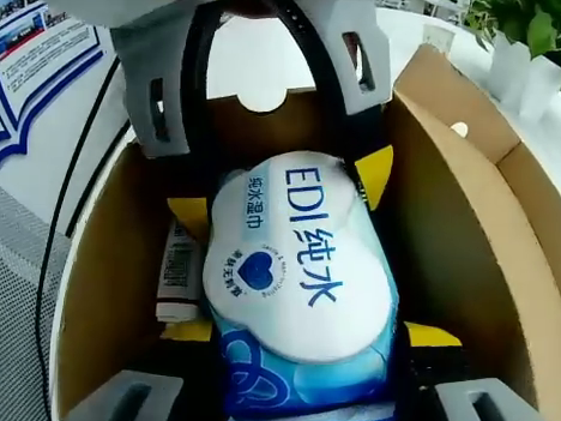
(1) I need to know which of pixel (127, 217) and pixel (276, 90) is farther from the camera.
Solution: pixel (276, 90)
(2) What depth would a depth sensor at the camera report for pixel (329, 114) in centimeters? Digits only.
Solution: 10.0
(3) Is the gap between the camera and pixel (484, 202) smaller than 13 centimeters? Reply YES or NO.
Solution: YES
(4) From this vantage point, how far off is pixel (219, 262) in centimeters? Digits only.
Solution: 9.7
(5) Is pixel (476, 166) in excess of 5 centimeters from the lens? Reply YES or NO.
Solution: YES
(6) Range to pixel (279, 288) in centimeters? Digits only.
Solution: 8.7
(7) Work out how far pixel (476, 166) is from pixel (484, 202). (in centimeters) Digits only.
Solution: 4.9
